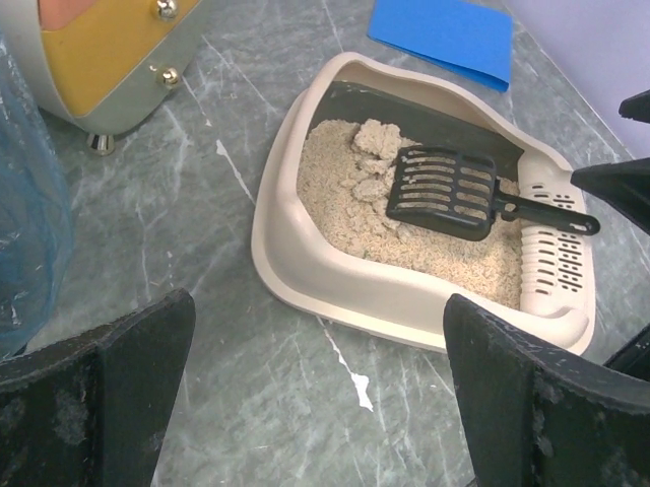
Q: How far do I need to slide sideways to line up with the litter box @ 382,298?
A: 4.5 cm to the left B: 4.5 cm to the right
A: B: 4.5 cm to the right
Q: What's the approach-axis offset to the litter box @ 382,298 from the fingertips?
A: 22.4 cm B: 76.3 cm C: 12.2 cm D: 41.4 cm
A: C: 12.2 cm
